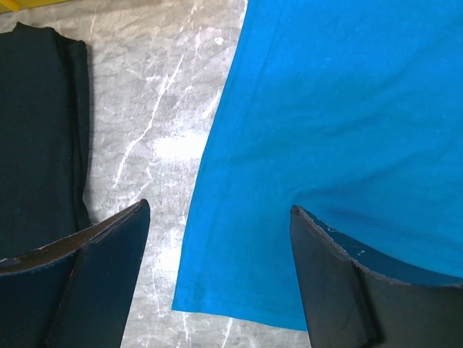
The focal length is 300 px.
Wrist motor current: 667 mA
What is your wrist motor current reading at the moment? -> My wrist motor current is reading 667 mA.
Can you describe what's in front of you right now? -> A large piece of blue cloth is spread over a grey, marble-patterned surface, with a folded black cloth off to the left. The two dark fingers of my gripper reach in from the bottom, and a bit of something yellow shows in the top left corner.
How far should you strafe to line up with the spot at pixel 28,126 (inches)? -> left by 6.7 inches
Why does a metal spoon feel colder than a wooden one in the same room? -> Metal conducts heat away from your hand faster than wood does, so it feels colder even at the same temperature.
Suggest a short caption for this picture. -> Fabrics laid out on a marbled surface
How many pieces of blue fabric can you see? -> I can see one piece of blue fabric.
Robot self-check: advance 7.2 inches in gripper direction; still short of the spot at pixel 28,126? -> nope
